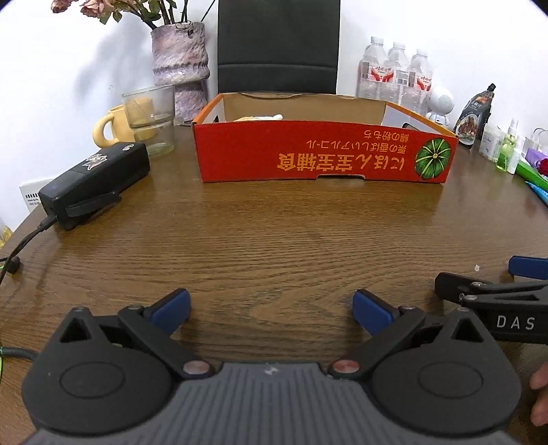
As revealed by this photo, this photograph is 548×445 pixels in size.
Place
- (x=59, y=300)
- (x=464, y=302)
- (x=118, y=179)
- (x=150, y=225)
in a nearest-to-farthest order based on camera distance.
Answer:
(x=464, y=302) → (x=59, y=300) → (x=150, y=225) → (x=118, y=179)

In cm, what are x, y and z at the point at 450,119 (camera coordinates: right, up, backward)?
(53.4, 33.3, -57.8)

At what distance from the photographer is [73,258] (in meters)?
0.181

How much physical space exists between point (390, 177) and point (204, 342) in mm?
274

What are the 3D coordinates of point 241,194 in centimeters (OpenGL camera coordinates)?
(-3.2, 3.7, -26.1)

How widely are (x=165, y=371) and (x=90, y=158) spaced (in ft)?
1.032

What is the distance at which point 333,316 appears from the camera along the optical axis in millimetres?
148

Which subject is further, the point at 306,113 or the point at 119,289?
the point at 306,113

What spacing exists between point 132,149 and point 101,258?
152mm

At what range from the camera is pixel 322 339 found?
136 mm

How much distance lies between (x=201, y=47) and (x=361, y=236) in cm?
52.6

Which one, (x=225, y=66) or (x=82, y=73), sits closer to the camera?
(x=225, y=66)

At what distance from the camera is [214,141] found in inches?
9.77

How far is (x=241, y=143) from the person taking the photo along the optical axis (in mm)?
252

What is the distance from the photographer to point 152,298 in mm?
156

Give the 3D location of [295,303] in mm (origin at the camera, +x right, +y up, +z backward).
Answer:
(15, -46, -157)

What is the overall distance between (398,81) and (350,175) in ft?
1.471

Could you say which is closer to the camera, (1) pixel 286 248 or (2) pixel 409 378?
(2) pixel 409 378

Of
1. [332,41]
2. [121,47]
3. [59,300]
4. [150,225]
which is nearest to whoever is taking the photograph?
[59,300]

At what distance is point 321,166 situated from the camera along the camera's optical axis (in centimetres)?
27.5

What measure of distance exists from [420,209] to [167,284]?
254 mm

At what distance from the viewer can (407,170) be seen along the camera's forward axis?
0.282 metres

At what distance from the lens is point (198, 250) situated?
0.194 metres
